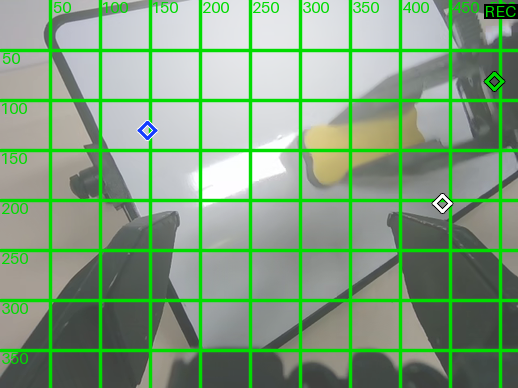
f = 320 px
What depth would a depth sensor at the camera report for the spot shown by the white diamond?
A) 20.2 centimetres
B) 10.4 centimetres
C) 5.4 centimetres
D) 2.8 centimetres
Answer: A
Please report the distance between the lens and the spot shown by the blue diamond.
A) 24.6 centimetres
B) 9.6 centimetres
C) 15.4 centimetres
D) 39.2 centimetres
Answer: C
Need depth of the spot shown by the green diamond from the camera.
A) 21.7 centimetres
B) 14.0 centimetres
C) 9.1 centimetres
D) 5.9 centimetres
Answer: B
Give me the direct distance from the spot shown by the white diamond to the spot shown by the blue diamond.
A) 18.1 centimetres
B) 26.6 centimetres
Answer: A
